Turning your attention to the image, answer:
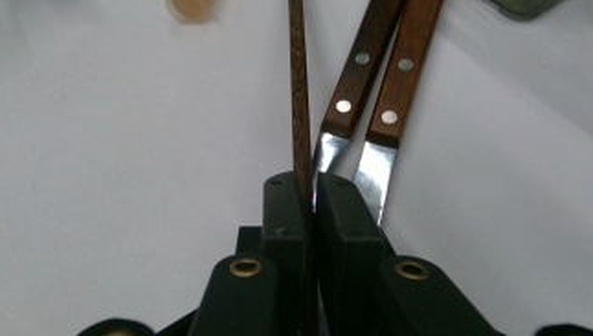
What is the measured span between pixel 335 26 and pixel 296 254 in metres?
0.15

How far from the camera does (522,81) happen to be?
174mm

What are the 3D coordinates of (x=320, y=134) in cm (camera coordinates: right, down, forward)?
(0.9, -1.3, 16.2)

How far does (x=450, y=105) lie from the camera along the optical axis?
17.1 centimetres

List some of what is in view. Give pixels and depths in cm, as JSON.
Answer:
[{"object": "thin brown chopstick", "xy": [300, 92], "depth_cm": 16.3}]

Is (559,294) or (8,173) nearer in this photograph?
(559,294)

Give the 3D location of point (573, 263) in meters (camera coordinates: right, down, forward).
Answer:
(0.090, 0.031, 0.136)

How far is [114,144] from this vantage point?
171 mm

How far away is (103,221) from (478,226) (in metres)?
0.14

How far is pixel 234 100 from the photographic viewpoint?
179 mm

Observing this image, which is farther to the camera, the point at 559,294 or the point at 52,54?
the point at 52,54

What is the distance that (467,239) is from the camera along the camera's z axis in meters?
0.14

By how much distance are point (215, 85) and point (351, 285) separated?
0.14 meters

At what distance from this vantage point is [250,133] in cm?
16.9

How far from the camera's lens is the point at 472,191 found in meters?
0.15

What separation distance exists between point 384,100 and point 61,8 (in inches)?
7.65

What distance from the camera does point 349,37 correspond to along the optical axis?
193 mm

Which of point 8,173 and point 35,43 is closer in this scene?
point 8,173
